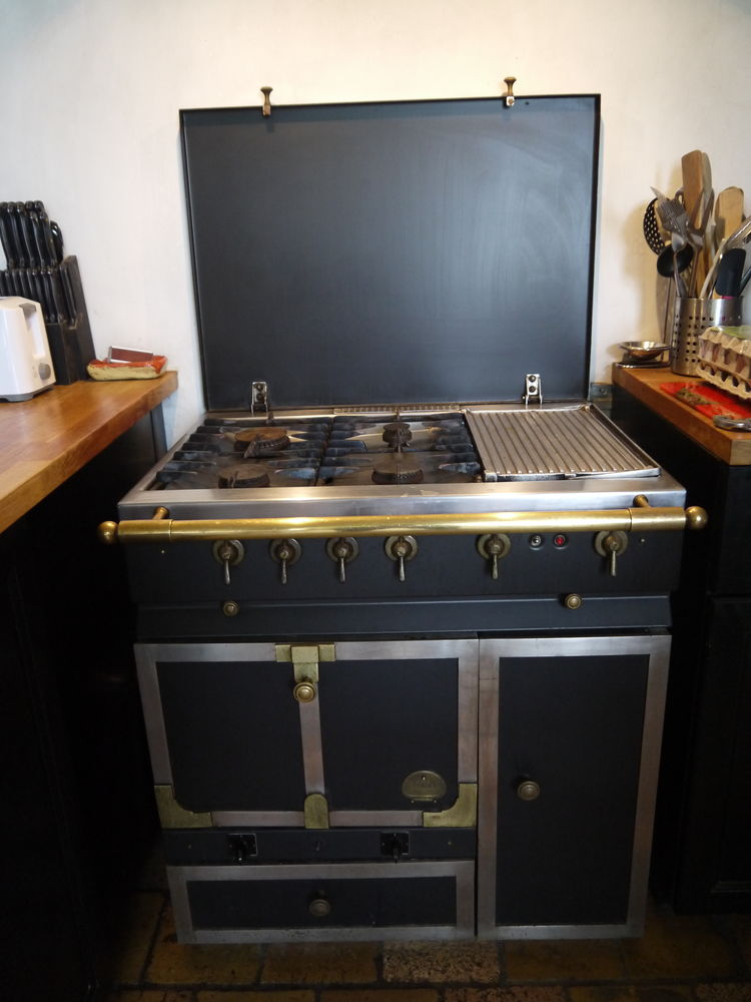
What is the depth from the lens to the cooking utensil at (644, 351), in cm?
184.7
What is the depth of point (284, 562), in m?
1.194
